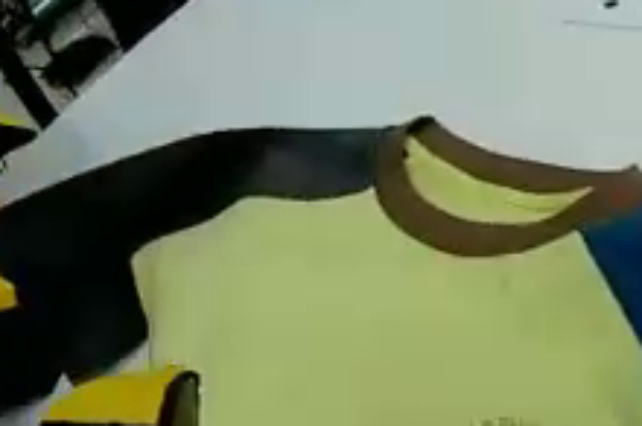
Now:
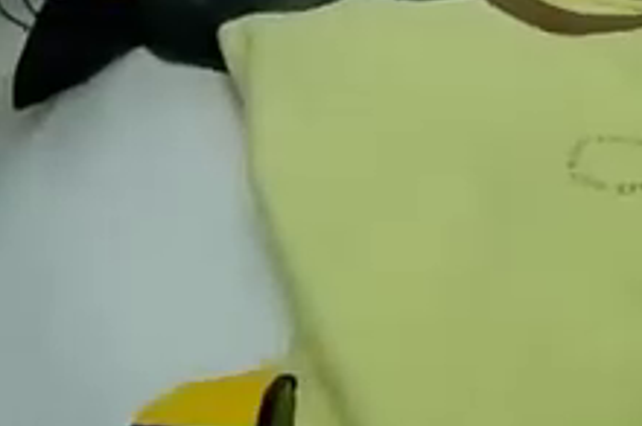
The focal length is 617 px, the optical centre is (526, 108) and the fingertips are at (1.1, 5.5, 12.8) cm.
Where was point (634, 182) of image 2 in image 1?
out of view
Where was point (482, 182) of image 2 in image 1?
out of view
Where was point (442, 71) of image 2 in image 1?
[334, 315]
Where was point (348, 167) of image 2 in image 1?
out of view
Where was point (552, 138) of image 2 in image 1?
[443, 417]
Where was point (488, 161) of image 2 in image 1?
out of view
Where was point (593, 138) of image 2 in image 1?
[481, 423]
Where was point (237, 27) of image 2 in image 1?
[144, 259]
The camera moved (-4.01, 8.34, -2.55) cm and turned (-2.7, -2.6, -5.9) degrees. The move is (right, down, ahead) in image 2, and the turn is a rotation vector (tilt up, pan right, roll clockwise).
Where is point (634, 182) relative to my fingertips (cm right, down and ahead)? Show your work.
Match in image 1: out of view, so can't triangulate
Estimated depth ≈ 21.1 cm
Right of the camera = (x − centre x) × depth / focal length = (634 − 526) × 21.1 / 617 = 3.7 cm
Down from the camera = (y − centre y) × depth / focal length = (182 − 108) × 21.1 / 617 = 2.5 cm
From the fingertips = (right, down, depth) − fingertips = (3.7, 2.5, 21.1) − (1.1, 5.5, 12.8) = (2.6, -3.0, 8.3) cm
Between the fingers? no
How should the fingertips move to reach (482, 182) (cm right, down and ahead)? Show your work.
Match in image 1: out of view, so can't triangulate
Estimated depth ≈ 21.8 cm
Right of the camera = (x − centre x) × depth / focal length = (482 − 526) × 21.8 / 617 = -1.6 cm
Down from the camera = (y − centre y) × depth / focal length = (182 − 108) × 21.8 / 617 = 2.6 cm
From the fingertips = (right, down, depth) − fingertips = (-1.6, 2.6, 21.8) − (1.1, 5.5, 12.8) = (-2.7, -2.9, 9.0) cm
Between the fingers? no
